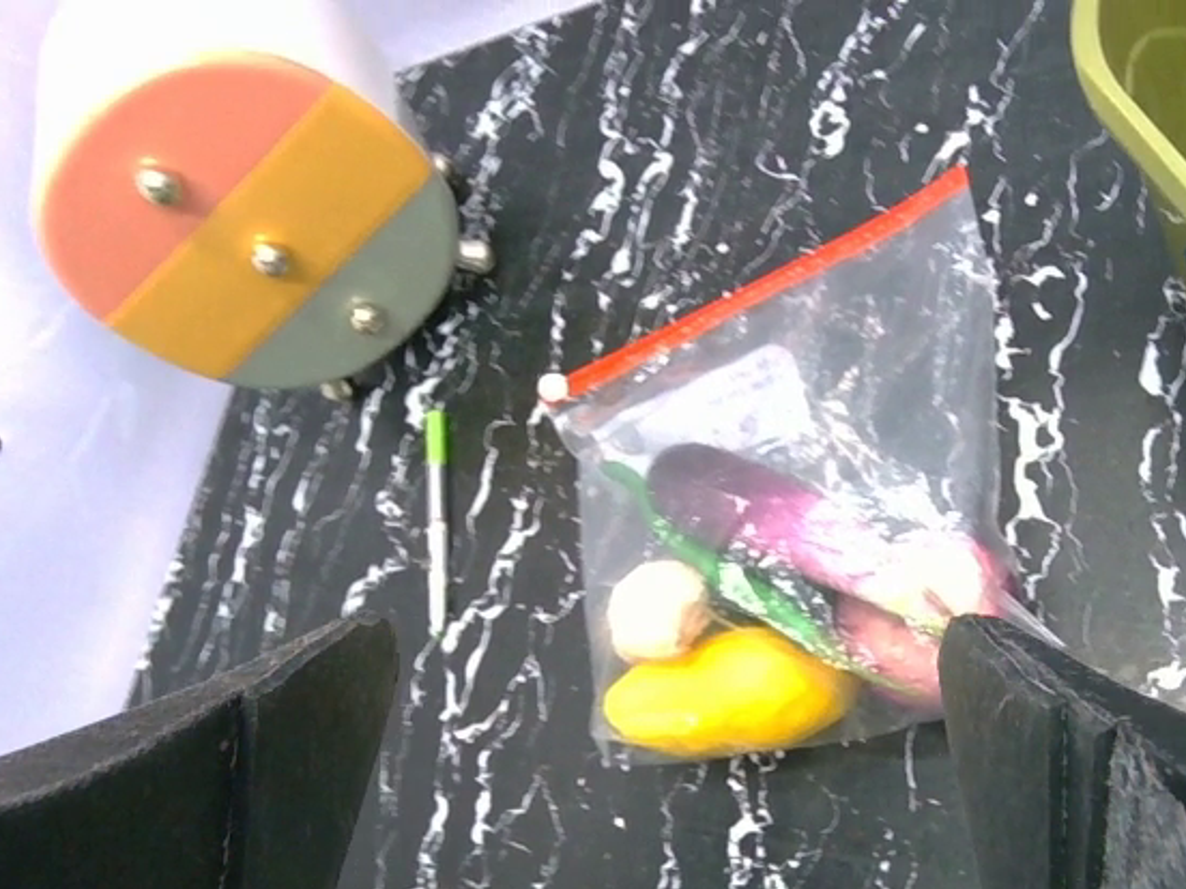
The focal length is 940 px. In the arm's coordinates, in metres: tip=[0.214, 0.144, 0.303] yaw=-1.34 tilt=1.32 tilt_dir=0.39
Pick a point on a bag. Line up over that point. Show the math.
Bag: pixel (832, 585)
Where the gripper would land: (1055, 797)
Error right in the picture ≈ -0.057 m
Error up in the picture ≈ 0.079 m
Picture right, in the arm's axes = (cos(yaw), sin(yaw)) = (cos(-1.34), sin(-1.34)) = (0.229, -0.973)
Picture up, in the arm's axes = (-sin(yaw), cos(yaw)) = (0.973, 0.229)
Move = error right × picture right + error up × picture up = -0.057 × (0.229, -0.973) + 0.079 × (0.973, 0.229) = (0.064, 0.074) m
Target = tip + move = (0.214, 0.144) + (0.064, 0.074) = (0.278, 0.218) m
Distance to move = √(0.064² + 0.074²) = 0.098 m
Already lined up (within 0.02 m)? 0.098 ≥ 0.02, so no
